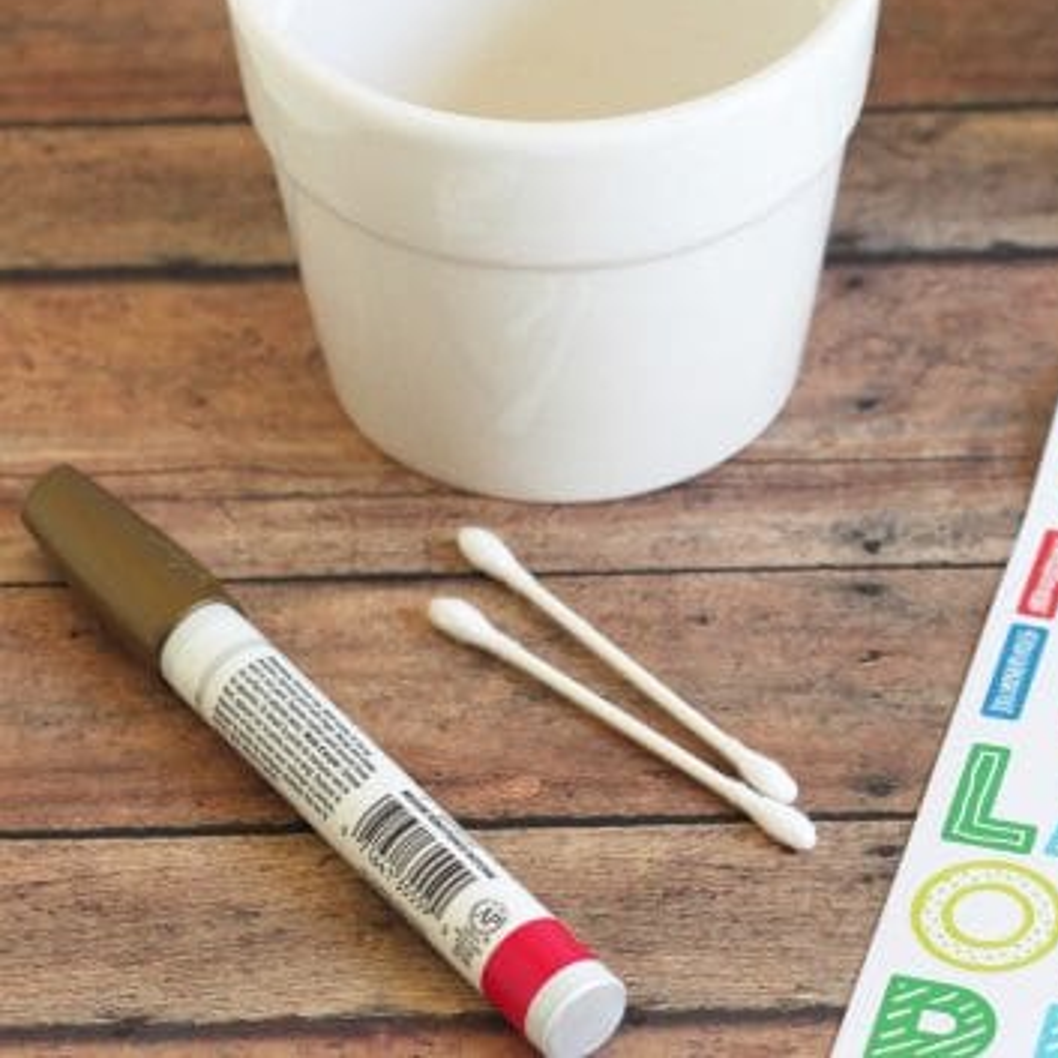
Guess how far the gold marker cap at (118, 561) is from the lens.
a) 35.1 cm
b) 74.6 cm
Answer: b)
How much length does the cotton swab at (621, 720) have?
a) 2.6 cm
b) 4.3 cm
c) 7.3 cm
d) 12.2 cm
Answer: c)
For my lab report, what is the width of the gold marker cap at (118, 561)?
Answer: 1.5 cm.
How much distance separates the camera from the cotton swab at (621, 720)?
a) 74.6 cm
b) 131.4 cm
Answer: a)
